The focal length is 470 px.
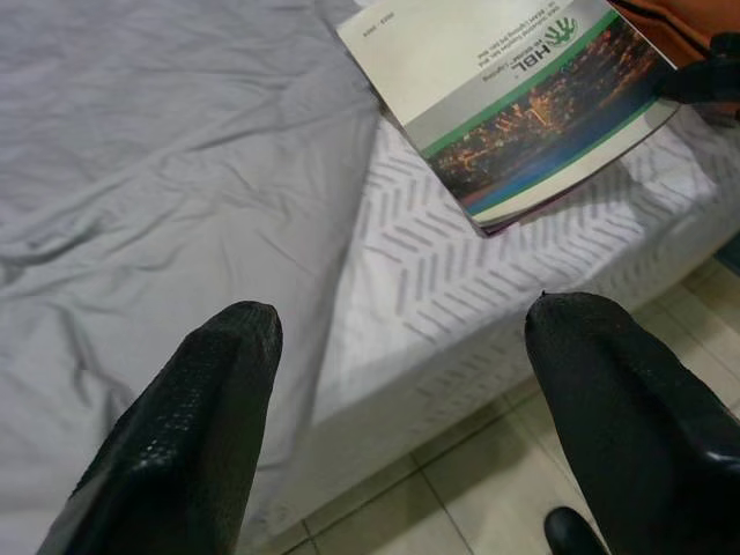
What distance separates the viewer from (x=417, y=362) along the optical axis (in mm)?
355

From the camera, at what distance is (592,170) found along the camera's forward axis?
37.4 centimetres

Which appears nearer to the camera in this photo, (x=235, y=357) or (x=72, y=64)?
(x=235, y=357)

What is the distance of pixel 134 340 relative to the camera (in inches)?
11.92

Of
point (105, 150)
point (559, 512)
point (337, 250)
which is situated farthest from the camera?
point (559, 512)

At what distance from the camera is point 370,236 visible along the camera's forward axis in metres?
0.384

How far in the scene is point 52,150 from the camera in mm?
424

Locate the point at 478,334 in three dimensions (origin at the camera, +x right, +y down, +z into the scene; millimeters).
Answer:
(83, 46, 374)

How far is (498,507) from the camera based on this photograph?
70.6 centimetres

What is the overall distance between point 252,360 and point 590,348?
5.7cm

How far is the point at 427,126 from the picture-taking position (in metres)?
0.429

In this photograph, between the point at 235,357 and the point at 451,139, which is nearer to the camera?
the point at 235,357

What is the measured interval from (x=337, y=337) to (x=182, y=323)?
106 mm

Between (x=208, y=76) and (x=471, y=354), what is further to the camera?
(x=208, y=76)

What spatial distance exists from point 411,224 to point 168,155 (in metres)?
0.210

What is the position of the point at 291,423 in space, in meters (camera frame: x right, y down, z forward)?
(-0.052, 0.092, 0.295)

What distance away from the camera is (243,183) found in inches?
14.39

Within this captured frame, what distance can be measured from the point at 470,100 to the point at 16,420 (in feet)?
1.332

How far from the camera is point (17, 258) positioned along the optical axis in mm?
322

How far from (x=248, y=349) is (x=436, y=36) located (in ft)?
1.476

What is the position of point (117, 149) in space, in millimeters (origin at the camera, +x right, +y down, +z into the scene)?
(-234, -116, 423)

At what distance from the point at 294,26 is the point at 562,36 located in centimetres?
29.0

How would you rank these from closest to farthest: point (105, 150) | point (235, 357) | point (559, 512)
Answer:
point (235, 357) → point (105, 150) → point (559, 512)
